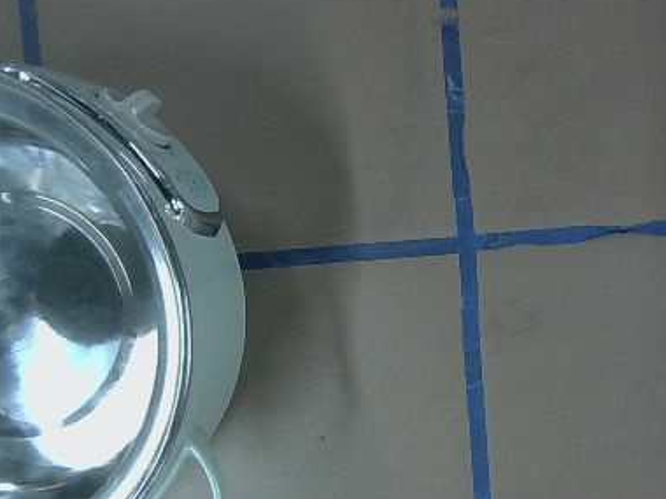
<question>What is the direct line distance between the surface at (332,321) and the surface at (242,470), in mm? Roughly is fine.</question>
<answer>approx 105 mm</answer>
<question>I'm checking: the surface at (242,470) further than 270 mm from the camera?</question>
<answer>yes</answer>
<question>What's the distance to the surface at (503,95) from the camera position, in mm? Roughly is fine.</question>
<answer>Close to 464 mm.</answer>
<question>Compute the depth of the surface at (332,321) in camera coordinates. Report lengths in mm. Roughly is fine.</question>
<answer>It's 476 mm away.</answer>
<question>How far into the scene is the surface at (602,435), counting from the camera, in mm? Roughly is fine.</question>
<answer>The camera is 466 mm from the surface at (602,435).</answer>
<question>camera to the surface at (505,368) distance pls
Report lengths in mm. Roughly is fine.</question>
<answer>Roughly 469 mm.</answer>
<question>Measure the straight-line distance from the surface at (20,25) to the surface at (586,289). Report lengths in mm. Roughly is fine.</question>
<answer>Somewhere around 362 mm.</answer>
